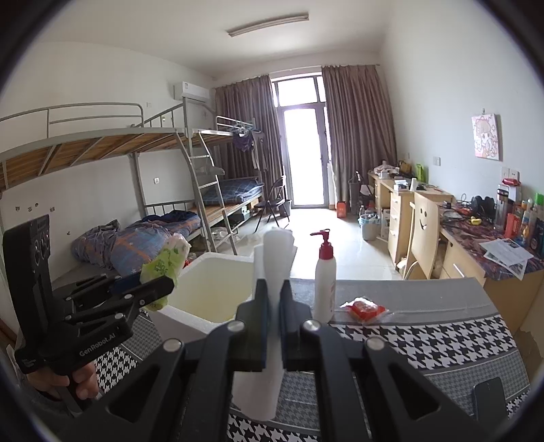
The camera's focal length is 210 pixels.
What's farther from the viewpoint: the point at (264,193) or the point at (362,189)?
The more distant is the point at (264,193).

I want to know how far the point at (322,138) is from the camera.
Close to 3.49 m.

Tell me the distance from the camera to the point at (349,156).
Roughly 3.31 m from the viewpoint.

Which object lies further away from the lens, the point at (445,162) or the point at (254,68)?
I'd go with the point at (254,68).

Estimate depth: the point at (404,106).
Approximately 2.12 m.

